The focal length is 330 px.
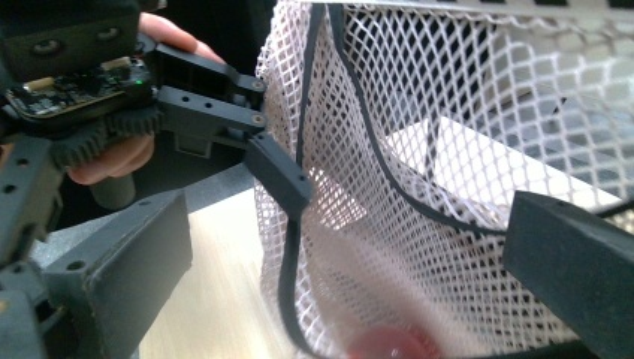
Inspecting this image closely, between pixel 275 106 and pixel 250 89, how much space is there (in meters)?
0.029

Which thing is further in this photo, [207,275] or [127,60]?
[207,275]

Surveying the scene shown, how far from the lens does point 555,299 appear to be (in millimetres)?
74

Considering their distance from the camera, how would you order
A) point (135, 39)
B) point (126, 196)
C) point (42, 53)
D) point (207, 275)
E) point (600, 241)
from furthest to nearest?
point (207, 275) > point (126, 196) > point (135, 39) > point (42, 53) > point (600, 241)

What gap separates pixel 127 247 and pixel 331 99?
0.134m

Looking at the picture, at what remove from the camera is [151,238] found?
0.072 m

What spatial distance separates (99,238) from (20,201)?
66mm

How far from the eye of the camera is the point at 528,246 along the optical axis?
0.266 ft

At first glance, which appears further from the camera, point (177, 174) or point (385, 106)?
point (177, 174)

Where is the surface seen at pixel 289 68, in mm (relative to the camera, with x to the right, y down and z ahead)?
(-15, -62, 180)

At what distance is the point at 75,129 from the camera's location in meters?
0.129

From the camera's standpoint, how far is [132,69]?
0.140 m

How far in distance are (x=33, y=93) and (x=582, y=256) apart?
175 mm

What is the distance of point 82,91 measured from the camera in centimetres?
12.7

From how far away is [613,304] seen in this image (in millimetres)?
61

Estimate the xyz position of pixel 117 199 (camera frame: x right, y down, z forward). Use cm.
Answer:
(-11.7, 1.1, 19.0)

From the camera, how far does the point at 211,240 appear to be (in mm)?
468

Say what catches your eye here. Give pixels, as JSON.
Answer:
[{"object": "mesh", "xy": [417, 172]}]
